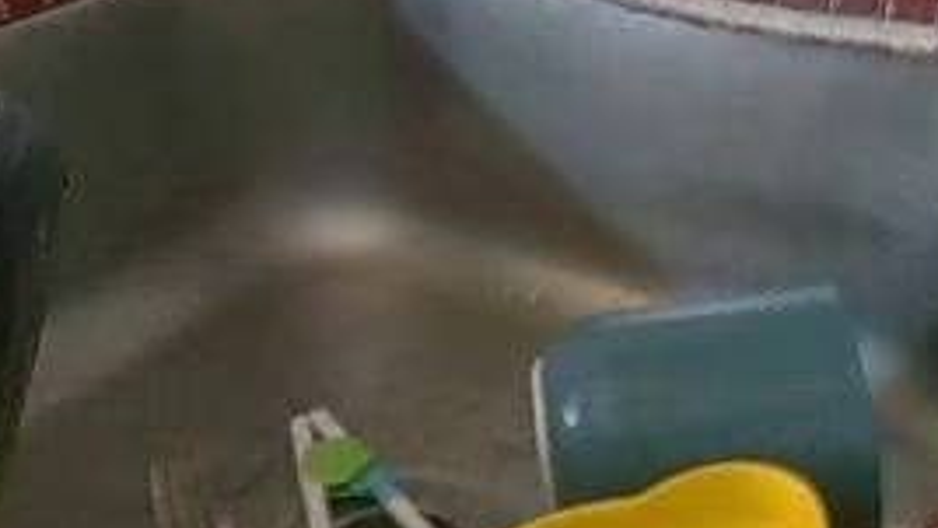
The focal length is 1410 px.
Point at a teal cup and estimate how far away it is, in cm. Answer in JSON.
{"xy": [708, 389], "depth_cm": 41.1}
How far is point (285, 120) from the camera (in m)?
0.613
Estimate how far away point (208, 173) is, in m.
0.609
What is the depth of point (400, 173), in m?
0.607
